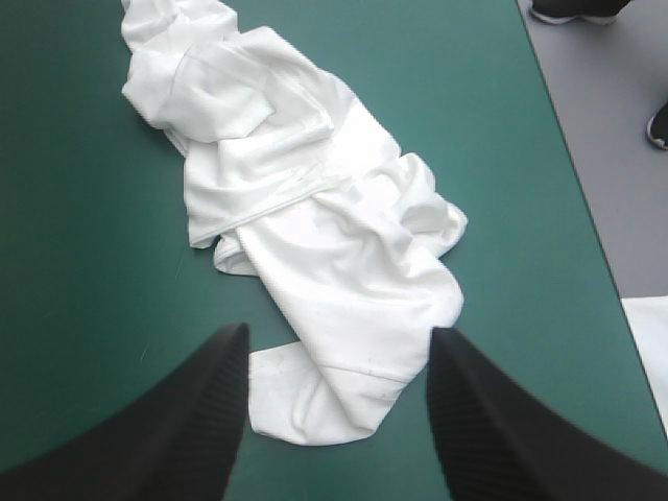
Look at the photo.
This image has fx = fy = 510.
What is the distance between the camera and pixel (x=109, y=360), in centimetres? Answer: 40.2 centimetres
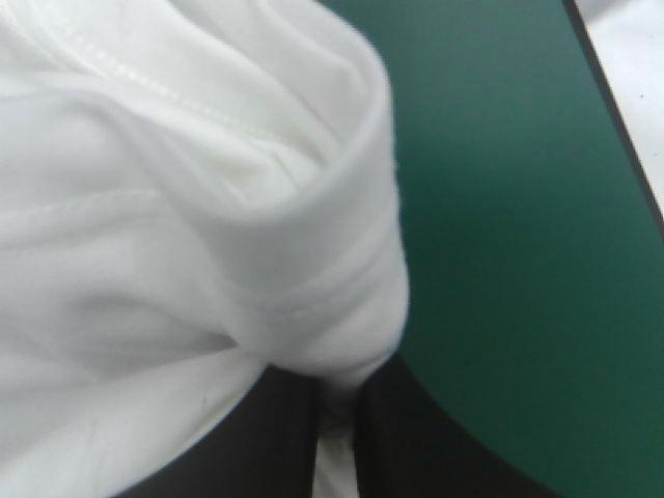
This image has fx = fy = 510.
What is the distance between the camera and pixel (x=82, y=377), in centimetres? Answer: 13.8 centimetres
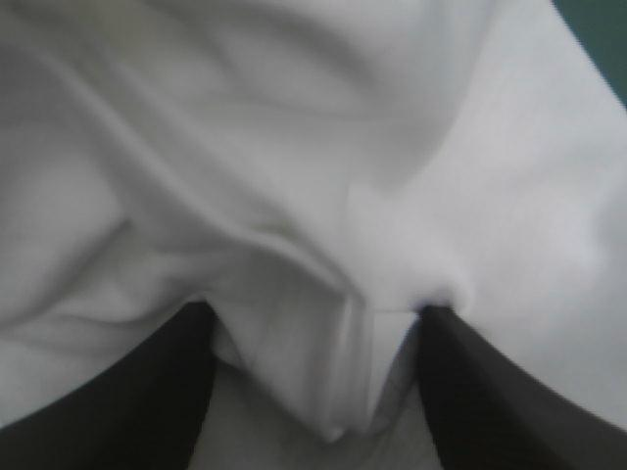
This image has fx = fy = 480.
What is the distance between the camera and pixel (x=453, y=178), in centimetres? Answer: 12.0 centimetres
